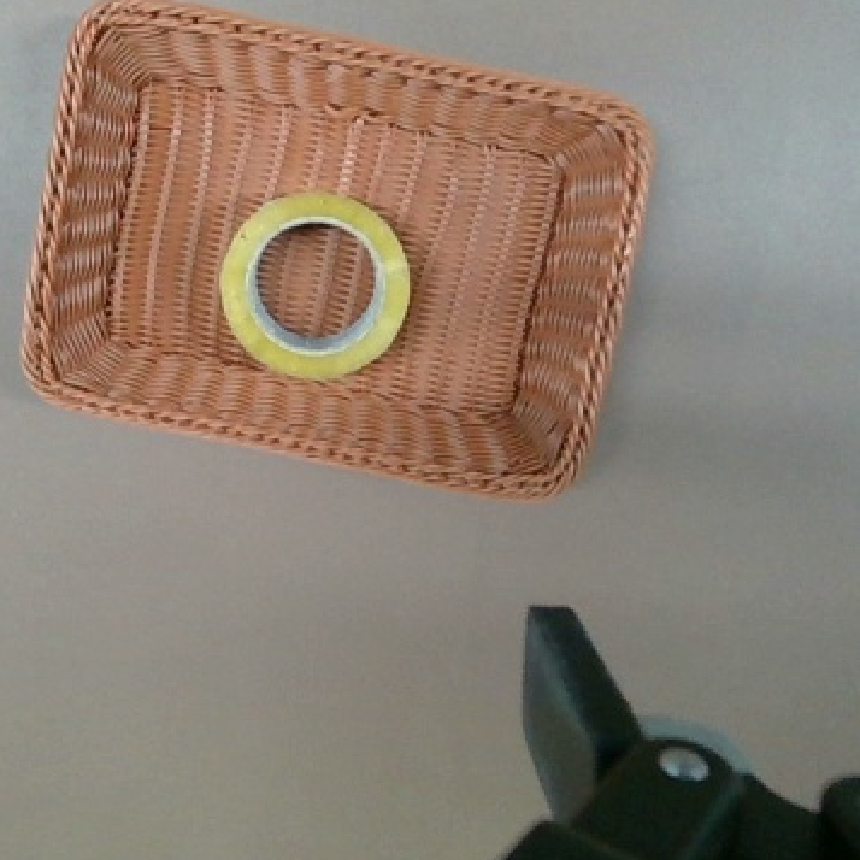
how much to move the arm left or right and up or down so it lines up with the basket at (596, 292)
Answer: 0.179 m right, 0.035 m up
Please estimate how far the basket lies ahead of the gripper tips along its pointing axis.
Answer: 0.396 m
